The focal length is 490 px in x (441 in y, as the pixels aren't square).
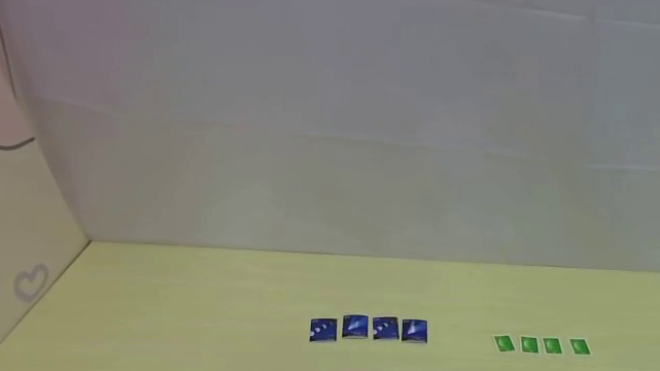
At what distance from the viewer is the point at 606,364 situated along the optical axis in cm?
53.3

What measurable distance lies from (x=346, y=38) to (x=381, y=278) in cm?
35.2

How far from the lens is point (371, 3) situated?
520mm

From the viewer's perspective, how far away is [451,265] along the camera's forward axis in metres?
0.702

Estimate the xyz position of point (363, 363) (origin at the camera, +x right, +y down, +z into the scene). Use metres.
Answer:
(0.039, 0.230, 0.563)

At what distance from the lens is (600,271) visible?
680mm

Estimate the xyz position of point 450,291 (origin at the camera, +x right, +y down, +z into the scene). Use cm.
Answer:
(16.5, 16.2, 65.4)

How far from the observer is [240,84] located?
566mm

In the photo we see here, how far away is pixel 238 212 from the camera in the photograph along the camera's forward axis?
0.657 m

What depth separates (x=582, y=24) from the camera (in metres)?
0.515

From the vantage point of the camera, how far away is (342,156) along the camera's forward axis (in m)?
0.600

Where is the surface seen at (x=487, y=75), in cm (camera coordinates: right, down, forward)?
(17.7, -13.8, 54.3)

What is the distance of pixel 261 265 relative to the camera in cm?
71.6
